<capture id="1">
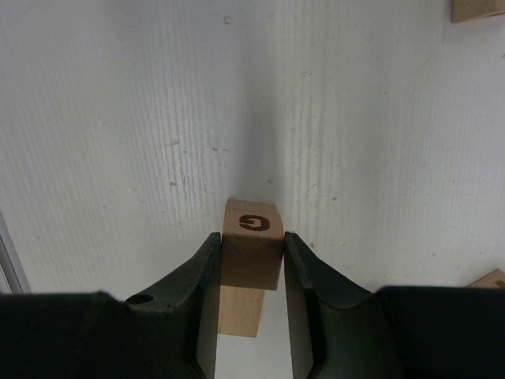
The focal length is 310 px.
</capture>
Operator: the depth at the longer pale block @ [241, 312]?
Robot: 0.181 m, roughly.
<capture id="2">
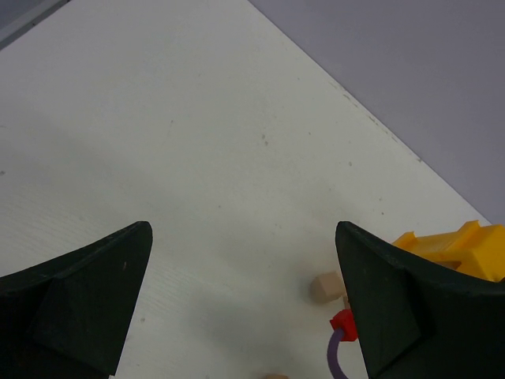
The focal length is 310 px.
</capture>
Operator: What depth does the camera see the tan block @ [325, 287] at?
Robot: The depth is 0.441 m.
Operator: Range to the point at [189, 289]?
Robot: Estimated at 0.344 m.
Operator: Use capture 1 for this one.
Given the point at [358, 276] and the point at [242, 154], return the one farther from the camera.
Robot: The point at [358, 276] is farther.
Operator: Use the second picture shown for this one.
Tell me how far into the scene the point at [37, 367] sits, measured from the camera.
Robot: Estimated at 0.076 m.
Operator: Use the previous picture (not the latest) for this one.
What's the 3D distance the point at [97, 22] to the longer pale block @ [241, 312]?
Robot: Just about 0.170 m.
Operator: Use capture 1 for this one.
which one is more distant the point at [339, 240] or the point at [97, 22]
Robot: Looks like the point at [339, 240].
